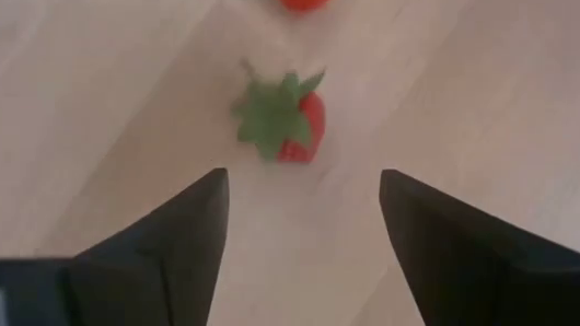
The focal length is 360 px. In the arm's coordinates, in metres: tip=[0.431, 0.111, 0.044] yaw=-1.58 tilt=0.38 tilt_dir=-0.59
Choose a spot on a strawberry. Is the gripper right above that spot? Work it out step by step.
Strawberry: at (280, 109)
Spot straight below the gripper: (262, 164)
Error right in the image: about 0.003 m
Error up in the image: about 0.025 m
Image right, in the arm's axes = (cos(yaw), sin(yaw)) = (cos(-1.58), sin(-1.58)) = (-0.009, -1.000)
Image up, in the arm's axes = (-sin(yaw), cos(yaw)) = (1.000, -0.009)
Move = error right * image right + error up * image up = 0.003 * (-0.009, -1.000) + 0.025 * (1.000, -0.009) = (0.025, -0.003) m
New position = tip + move = (0.431, 0.111) + (0.025, -0.003) = (0.456, 0.108) m
Distance to move = sqrt(0.025^2 + (-0.003)^2) = 0.025 m
Lined up (within 0.02 m)? 0.025 >= 0.02, so no
